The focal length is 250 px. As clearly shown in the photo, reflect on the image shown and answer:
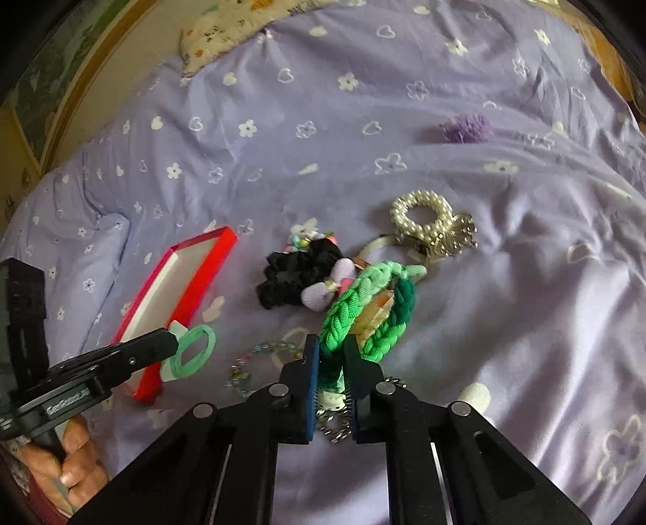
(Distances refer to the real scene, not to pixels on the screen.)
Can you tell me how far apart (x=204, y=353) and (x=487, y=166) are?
0.323m

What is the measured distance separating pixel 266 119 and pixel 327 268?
453mm

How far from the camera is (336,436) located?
0.123 metres

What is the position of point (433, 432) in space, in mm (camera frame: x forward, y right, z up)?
(64, 34, -50)

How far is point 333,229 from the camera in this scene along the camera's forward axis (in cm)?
26.4

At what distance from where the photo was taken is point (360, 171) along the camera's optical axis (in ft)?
1.025

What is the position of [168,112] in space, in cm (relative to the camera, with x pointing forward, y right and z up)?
(42.9, -40.4, 41.9)

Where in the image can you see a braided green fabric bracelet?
[355,311]

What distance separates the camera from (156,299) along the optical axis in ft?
1.273

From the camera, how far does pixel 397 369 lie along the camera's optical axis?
0.140 m

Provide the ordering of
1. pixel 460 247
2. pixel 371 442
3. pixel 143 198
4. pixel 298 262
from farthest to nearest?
pixel 143 198
pixel 298 262
pixel 460 247
pixel 371 442

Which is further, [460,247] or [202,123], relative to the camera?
[202,123]

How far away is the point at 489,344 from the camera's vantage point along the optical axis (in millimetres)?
117

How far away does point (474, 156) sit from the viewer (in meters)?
0.238

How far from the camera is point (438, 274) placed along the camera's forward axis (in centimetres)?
17.3

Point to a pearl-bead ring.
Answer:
(422, 216)

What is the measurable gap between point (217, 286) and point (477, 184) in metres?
0.327

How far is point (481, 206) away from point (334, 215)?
0.160 m

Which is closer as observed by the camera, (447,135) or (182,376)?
(182,376)
